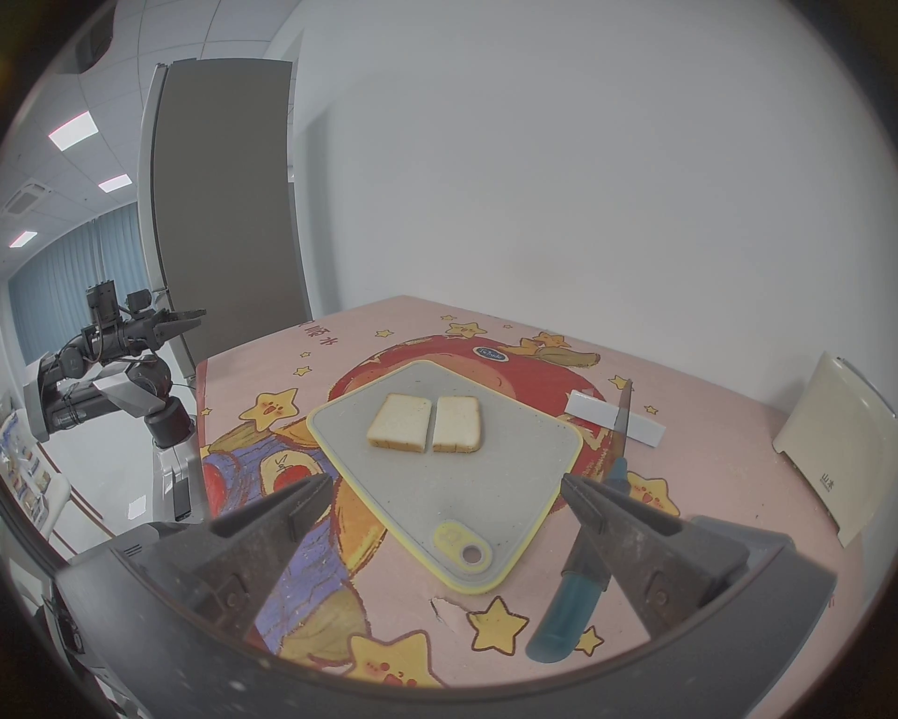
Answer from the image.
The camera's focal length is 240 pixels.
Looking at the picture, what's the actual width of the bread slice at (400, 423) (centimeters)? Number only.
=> 5.7
